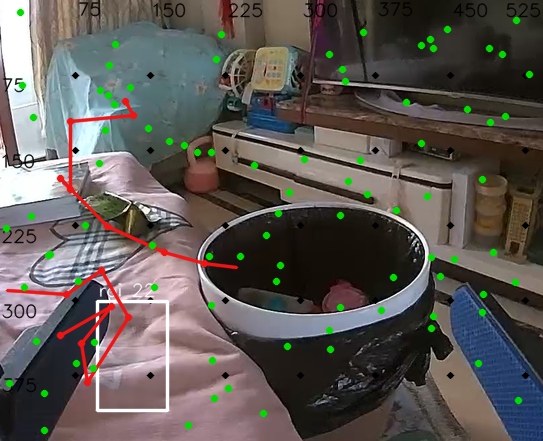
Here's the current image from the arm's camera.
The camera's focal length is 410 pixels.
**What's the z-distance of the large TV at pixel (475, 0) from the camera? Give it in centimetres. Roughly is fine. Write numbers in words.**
Ninety-five centimetres.

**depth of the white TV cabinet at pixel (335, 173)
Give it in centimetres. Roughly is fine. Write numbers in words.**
One hundred thirty-two centimetres.

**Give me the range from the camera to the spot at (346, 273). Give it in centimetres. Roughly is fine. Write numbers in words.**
Forty-four centimetres.

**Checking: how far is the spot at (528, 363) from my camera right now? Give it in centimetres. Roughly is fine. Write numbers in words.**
Seven centimetres.

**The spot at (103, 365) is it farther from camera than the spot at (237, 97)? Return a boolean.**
False

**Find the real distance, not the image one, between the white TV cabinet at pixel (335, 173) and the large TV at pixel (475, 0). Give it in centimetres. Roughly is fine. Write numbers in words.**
Seventy-one centimetres.

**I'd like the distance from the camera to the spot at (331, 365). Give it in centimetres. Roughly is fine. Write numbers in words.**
Twenty-seven centimetres.

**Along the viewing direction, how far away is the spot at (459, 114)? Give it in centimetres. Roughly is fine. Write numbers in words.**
One hundred five centimetres.

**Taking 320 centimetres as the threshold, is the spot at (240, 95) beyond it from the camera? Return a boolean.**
False

